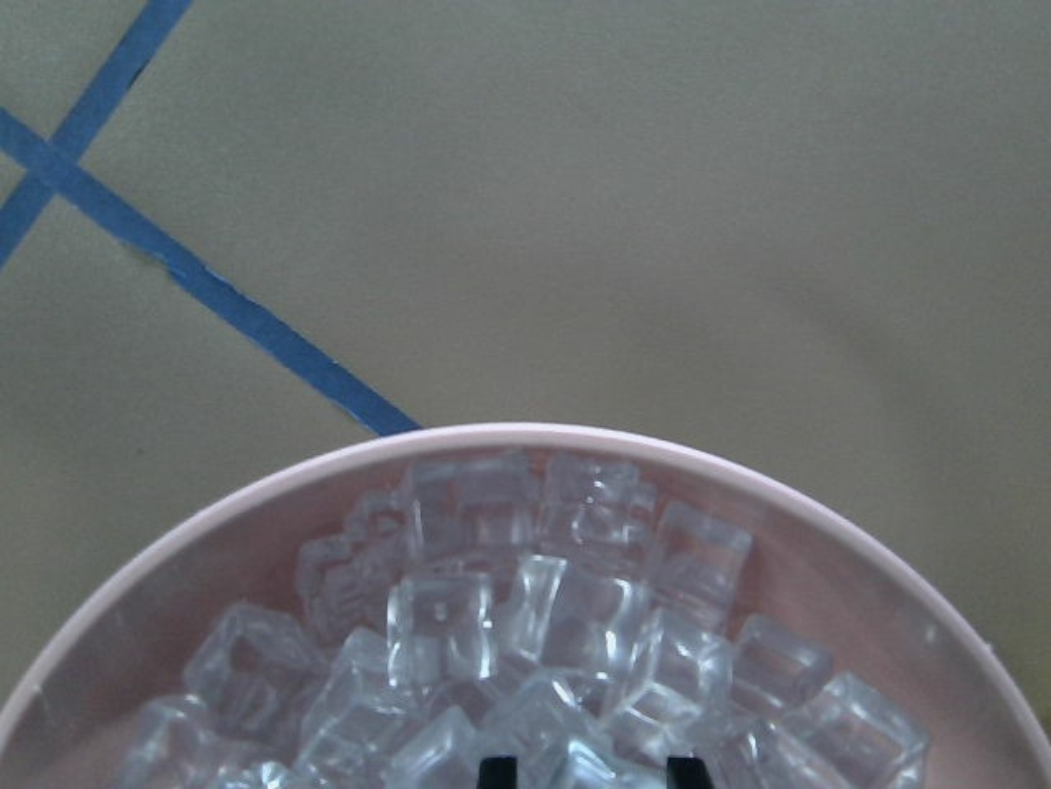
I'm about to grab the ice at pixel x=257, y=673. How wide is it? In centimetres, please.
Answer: My estimate is 2.7 centimetres.
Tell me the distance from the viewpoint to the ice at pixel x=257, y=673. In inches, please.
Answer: 6.7 inches or so.
